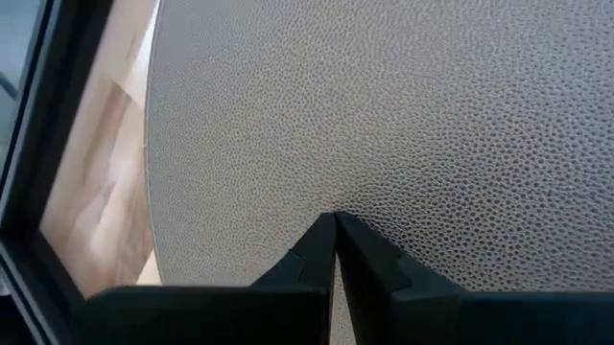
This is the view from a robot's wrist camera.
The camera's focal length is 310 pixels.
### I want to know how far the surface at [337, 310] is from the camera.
10.4cm

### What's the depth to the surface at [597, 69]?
7.6cm

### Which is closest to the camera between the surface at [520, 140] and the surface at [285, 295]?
the surface at [285, 295]

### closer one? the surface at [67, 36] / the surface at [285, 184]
the surface at [285, 184]

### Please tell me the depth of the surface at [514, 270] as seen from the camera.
8.2cm

